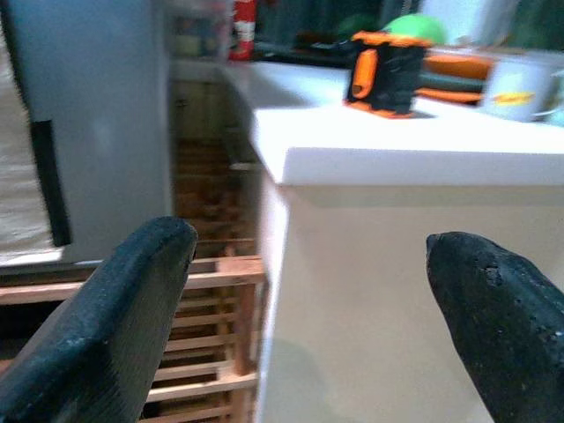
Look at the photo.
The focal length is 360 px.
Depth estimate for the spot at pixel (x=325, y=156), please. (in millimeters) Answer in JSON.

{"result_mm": 289}

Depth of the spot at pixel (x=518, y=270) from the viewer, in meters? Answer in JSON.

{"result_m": 0.070}

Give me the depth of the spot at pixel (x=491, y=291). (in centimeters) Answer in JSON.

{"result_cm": 7.3}

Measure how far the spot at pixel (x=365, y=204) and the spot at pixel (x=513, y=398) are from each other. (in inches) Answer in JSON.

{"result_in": 10.1}

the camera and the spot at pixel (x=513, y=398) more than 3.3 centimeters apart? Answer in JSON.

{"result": true}

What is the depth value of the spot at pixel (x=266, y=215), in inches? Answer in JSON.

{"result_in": 15.0}

